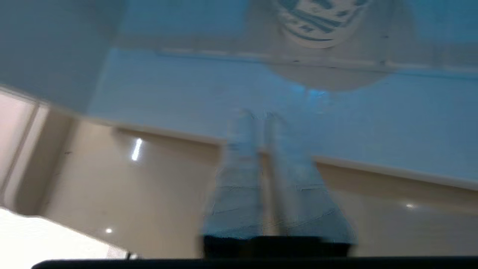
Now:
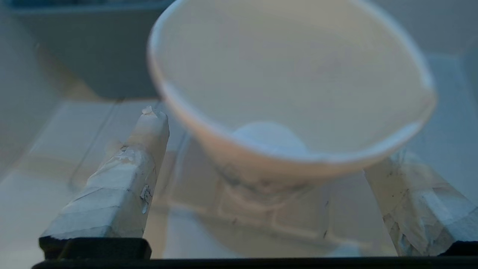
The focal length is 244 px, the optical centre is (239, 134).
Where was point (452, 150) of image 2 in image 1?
out of view
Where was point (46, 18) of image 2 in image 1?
out of view
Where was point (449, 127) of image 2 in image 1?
out of view
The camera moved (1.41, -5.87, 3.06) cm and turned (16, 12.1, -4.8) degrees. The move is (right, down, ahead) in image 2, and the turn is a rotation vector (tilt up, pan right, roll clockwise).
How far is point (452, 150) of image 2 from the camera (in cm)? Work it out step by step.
In image 1: out of view, so can't triangulate
Depth: about 20.6 cm
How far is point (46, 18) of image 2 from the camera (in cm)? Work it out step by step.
In image 1: out of view, so can't triangulate
Depth: about 16.3 cm
